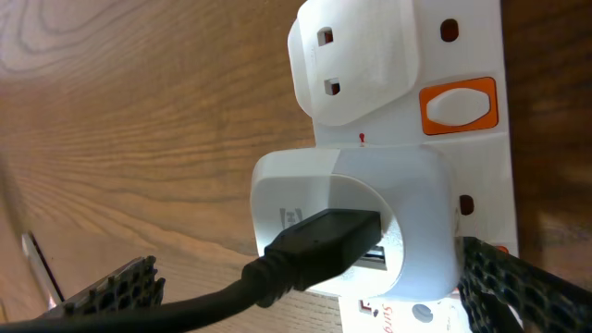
### Is the white adapter at (422, 215) located on the left relative to the gripper in this image? True or false?
False.

### Work out how far the white adapter at (422, 215) is from the camera's viewpoint. Reply in plain English.
That's 3.0 in.

### Determine the vertical component, in the gripper camera image, of the white adapter at (422, 215)'s offset from the gripper's pointing line. Reply in plain English.
Just 1.1 in up.

